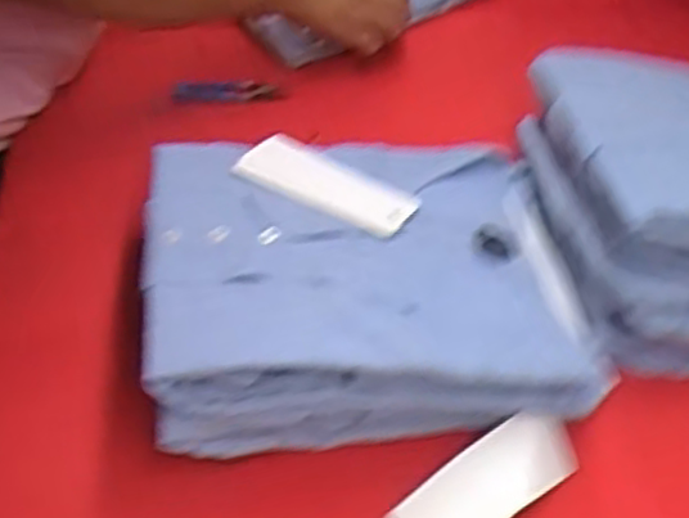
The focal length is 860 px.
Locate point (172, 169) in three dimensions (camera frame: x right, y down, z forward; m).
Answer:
(-0.116, -0.061, 0.577)

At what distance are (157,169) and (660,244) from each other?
1.061 feet

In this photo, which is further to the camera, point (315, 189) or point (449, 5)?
point (449, 5)

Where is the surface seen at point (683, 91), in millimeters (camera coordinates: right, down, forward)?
(236, -117, 622)

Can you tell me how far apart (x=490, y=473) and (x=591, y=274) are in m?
0.156

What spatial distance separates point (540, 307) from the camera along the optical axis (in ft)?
1.752

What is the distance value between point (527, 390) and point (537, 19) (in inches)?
20.82

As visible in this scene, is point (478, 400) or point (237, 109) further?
point (237, 109)

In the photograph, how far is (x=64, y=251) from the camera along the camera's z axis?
2.020 ft

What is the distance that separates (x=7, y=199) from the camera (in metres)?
0.633

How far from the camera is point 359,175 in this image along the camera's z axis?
0.601 metres

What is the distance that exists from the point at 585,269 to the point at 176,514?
12.18 inches

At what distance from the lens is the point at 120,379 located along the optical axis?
21.60 inches

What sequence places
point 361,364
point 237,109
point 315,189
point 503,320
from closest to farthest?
1. point 361,364
2. point 503,320
3. point 315,189
4. point 237,109

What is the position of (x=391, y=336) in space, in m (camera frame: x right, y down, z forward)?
(0.026, 0.044, 0.493)

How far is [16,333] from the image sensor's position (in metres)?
0.578

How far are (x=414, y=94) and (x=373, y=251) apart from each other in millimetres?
294

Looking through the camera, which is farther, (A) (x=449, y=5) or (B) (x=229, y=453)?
(A) (x=449, y=5)

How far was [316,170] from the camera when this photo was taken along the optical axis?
23.50 inches

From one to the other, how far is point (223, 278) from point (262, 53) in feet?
1.154

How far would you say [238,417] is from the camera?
48.5cm

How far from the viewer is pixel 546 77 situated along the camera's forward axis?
2.108ft

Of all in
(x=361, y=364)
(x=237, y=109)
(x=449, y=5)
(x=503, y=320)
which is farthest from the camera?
(x=449, y=5)
